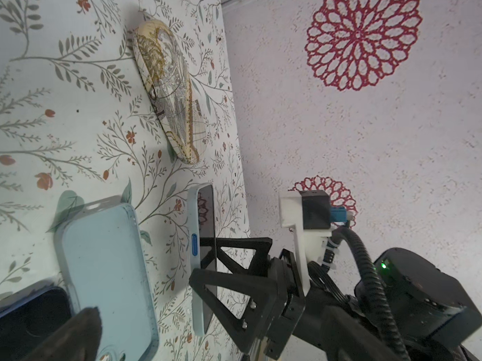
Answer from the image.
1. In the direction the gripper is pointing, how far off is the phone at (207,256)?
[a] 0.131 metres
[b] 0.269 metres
a
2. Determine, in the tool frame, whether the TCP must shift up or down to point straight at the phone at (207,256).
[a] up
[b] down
b
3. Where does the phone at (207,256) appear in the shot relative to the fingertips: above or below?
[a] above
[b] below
a
